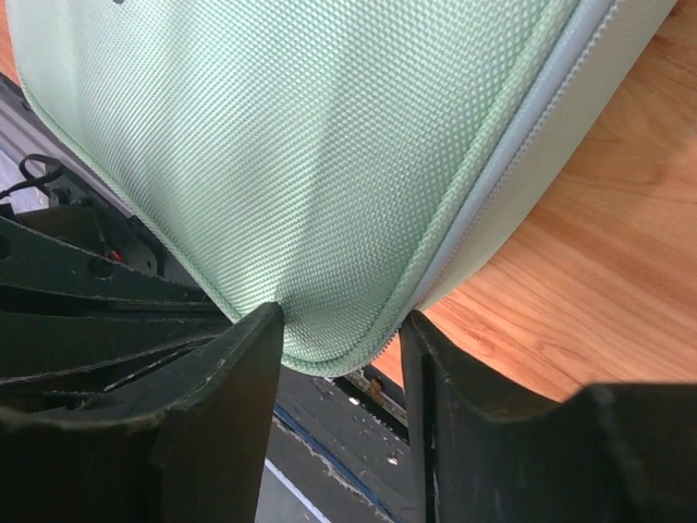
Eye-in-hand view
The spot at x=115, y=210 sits 42.3 cm from the camera.
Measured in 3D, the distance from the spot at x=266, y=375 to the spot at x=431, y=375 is 5.4 cm.
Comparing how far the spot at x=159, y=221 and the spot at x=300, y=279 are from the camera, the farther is the spot at x=159, y=221.
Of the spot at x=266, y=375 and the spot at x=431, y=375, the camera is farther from the spot at x=266, y=375.
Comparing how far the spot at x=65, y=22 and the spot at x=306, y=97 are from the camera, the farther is the spot at x=65, y=22.
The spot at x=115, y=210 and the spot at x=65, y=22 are 24.9 cm apart.
